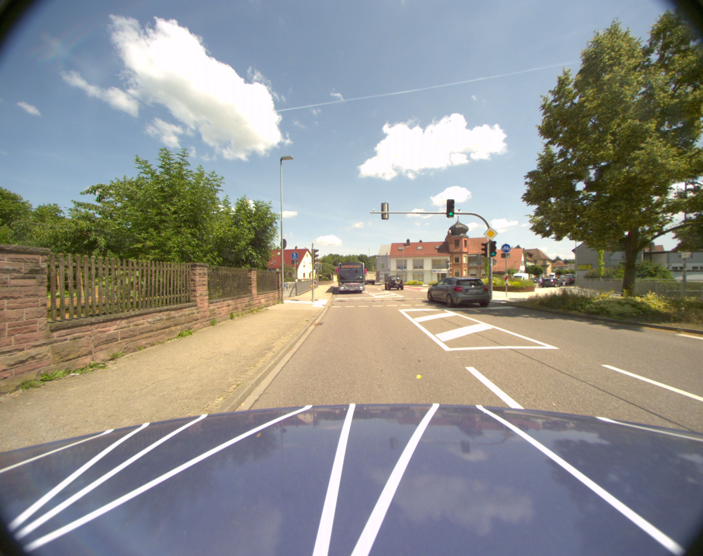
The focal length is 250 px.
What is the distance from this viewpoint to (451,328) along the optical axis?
7411 millimetres

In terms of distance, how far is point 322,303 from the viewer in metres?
15.4

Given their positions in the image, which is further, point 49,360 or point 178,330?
point 178,330

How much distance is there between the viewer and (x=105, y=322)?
4403 mm

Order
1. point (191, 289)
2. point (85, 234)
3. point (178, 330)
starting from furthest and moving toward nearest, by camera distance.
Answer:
point (85, 234), point (191, 289), point (178, 330)

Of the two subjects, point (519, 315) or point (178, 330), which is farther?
point (519, 315)

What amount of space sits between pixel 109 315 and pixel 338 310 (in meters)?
8.98

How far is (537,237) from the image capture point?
13.0 m

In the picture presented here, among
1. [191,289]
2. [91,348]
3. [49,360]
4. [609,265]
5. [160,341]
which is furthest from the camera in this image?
[609,265]

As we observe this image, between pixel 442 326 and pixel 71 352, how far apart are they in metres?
8.18

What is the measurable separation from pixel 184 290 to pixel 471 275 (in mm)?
53356

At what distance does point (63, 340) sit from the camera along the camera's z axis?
143 inches

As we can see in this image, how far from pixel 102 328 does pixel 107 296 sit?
0.61m

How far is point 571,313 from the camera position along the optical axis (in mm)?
9168

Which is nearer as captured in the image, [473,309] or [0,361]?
[0,361]

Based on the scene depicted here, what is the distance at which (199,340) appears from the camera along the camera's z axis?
20.2 feet

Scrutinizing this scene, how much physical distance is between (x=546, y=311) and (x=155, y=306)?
13033mm

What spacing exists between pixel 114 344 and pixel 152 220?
125 inches

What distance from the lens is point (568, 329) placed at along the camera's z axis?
735cm

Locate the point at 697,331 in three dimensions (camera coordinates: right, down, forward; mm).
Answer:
(8973, 1316, 6422)

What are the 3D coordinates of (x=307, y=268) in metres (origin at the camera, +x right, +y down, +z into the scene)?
(-11.63, -3.10, 62.77)

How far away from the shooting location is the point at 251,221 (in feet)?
36.4

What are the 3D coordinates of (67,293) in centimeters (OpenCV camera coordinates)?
(-436, 19, 377)
